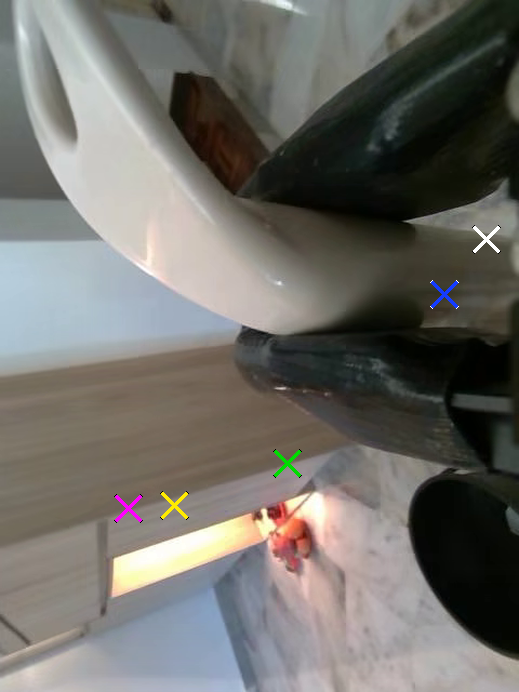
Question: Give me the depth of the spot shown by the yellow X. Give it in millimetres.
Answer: Around 1142 millimetres

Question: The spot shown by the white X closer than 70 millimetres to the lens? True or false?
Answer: False

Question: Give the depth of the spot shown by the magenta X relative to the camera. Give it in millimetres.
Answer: Around 1039 millimetres

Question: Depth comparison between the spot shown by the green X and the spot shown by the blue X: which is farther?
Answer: The spot shown by the green X

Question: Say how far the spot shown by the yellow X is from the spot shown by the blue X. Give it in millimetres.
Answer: Around 1172 millimetres

